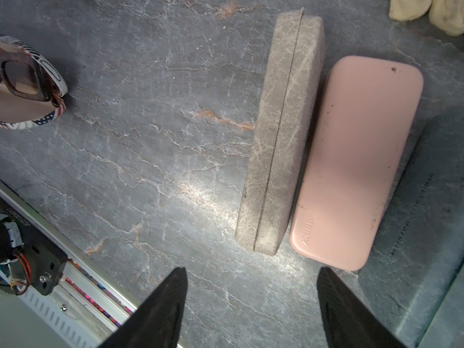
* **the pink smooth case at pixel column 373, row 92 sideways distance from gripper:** Right by 9.4 centimetres.
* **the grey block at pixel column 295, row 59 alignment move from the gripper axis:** Right by 2.9 centimetres, then up by 9.1 centimetres.
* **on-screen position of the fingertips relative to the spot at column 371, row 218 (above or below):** Below.
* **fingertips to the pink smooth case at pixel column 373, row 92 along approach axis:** 9.7 centimetres.
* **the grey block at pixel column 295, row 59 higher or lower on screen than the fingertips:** Higher.
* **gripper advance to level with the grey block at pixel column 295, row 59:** 8.2 centimetres.
